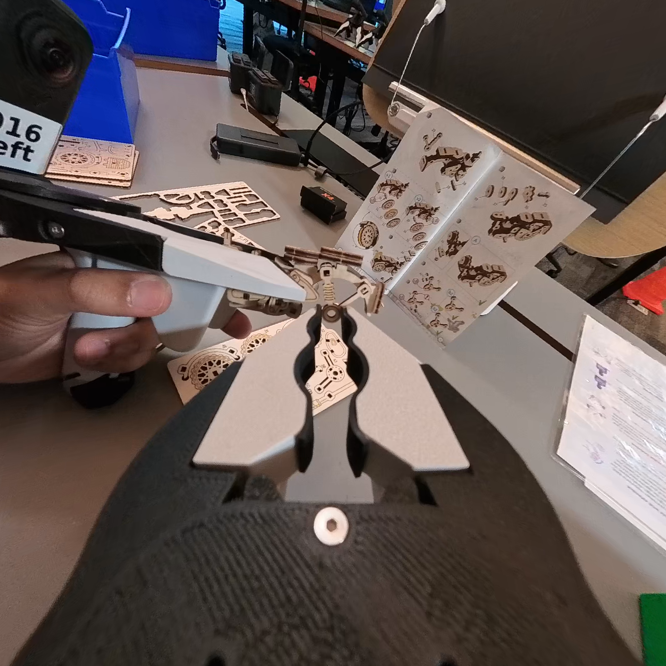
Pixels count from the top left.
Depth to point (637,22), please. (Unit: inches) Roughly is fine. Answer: Around 8 inches.
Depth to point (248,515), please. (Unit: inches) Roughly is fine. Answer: Around 2 inches.
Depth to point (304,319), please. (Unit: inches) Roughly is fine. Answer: Around 5 inches.
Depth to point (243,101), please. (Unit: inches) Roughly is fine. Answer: Around 23 inches.
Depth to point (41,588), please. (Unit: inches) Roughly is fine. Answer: Around 5 inches.
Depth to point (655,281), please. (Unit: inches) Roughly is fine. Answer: Around 83 inches.
